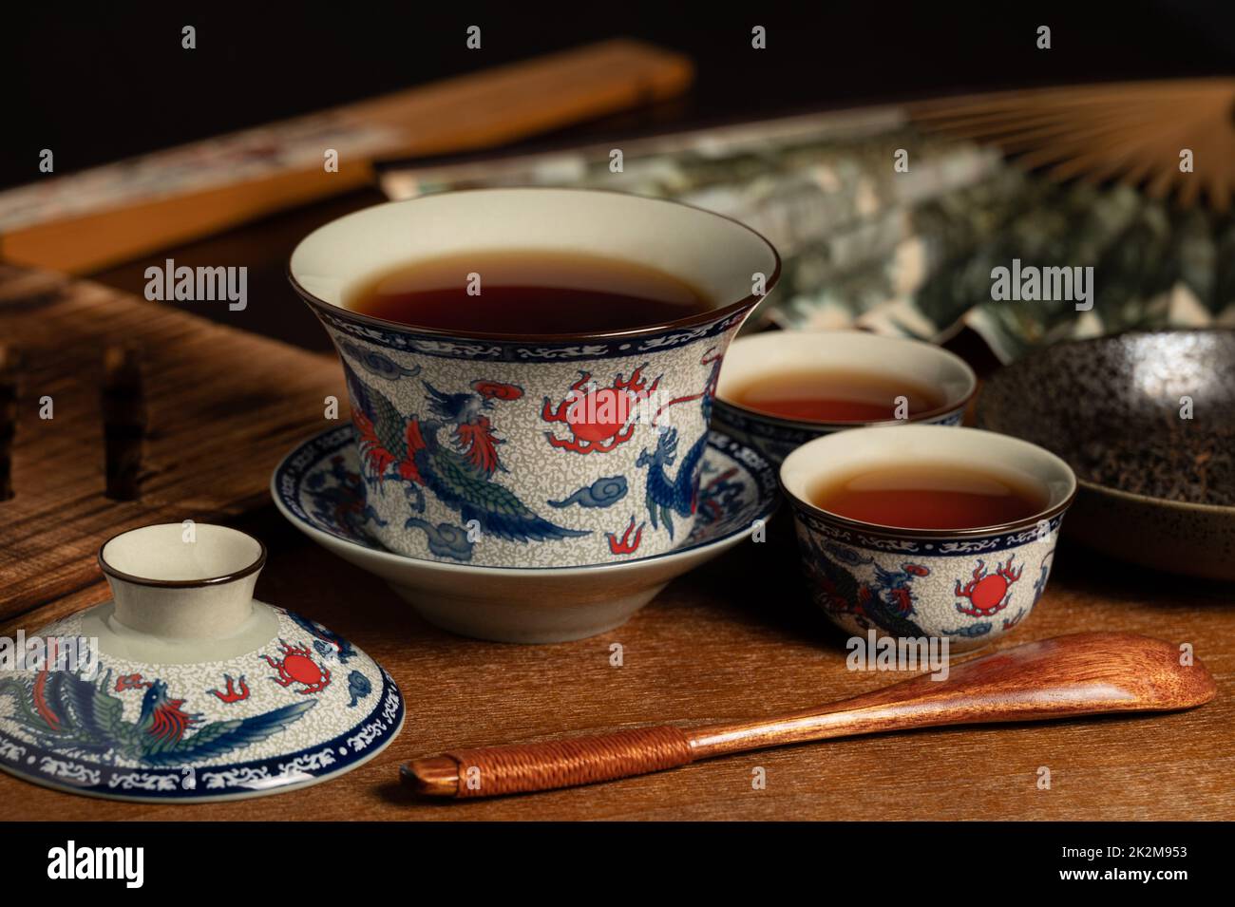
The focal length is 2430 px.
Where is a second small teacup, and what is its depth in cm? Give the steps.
Pixel: (926, 559)
Edges: (795, 519), (1053, 544)
Size in the image = √((1053 − 795)² + (544 − 519)²) = 259 px
Physical size ≈ 5.4 cm
Depth = focal length × physical size ÷ size in the image = 2430 × 5.4 ÷ 259 = 50.7 cm
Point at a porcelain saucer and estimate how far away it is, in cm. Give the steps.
Pixel: (519, 592)
Edges: (293, 524), (760, 528)
Size in the image = √((760 − 293)² + (528 − 524)²) = 467 px
Physical size ≈ 9.9 cm
Depth = focal length × physical size ÷ size in the image = 2430 × 9.9 ÷ 467 = 51.5 cm
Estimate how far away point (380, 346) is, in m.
0.484
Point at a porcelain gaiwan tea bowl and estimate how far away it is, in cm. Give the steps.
Pixel: (534, 396)
Edges: (352, 396), (719, 363)
Size in the image = √((719 − 352)² + (396 − 363)²) = 368 px
Physical size ≈ 7.6 cm
Depth = focal length × physical size ÷ size in the image = 2430 × 7.6 ÷ 368 = 50.2 cm
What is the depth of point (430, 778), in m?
0.461
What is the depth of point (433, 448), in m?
0.495
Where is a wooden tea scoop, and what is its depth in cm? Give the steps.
Pixel: (871, 713)
Edges: (408, 782), (1198, 664)
Size in the image = √((1198 − 408)² + (782 − 664)²) = 799 px
Physical size ≈ 16.2 cm
Depth = focal length × physical size ÷ size in the image = 2430 × 16.2 ÷ 799 = 49.3 cm
